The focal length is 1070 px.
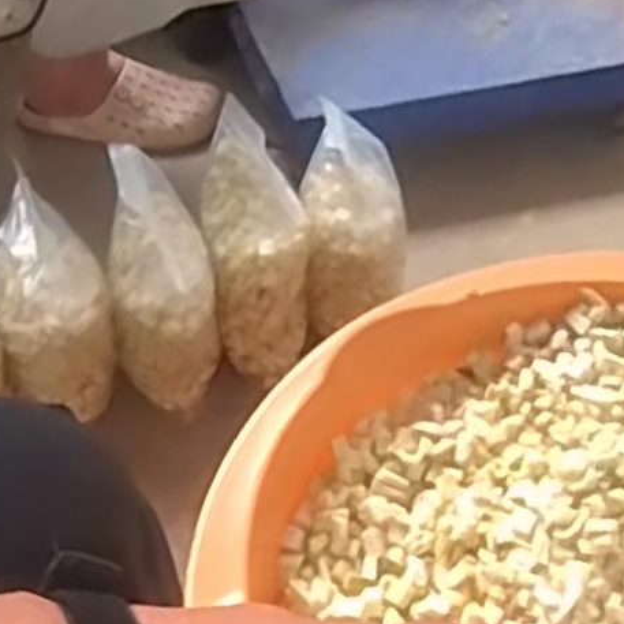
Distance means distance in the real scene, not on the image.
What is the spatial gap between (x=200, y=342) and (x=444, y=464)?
0.839ft

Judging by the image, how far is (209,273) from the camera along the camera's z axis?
84.9 cm

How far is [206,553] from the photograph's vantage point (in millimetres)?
589

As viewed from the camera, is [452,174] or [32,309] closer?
[32,309]

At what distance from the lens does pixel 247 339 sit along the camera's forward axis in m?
0.913

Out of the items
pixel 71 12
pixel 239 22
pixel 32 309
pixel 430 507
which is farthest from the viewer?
pixel 239 22

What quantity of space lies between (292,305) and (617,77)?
0.461 meters

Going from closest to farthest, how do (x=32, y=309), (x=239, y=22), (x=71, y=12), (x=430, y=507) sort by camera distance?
(x=430, y=507), (x=32, y=309), (x=71, y=12), (x=239, y=22)

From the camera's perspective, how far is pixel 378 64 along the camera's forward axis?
1100 millimetres

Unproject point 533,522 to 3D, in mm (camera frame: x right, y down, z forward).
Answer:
(135, 129, 660)

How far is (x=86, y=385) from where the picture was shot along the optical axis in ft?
2.858

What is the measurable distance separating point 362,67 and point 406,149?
92 millimetres

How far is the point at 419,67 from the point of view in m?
1.092

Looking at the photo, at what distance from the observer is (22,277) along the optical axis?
82.2 centimetres

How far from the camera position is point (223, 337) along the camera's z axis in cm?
90.9

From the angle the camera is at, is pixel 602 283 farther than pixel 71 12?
No

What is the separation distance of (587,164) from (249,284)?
1.552ft

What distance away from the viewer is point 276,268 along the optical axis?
0.865 metres

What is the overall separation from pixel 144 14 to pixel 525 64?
0.381m

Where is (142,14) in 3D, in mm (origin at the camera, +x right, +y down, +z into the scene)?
(-167, -291, 1072)

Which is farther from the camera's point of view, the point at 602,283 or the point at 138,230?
the point at 138,230

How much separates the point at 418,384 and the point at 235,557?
8.62 inches

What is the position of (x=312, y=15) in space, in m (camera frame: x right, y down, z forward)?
(-0.002, -0.316, 1.186)
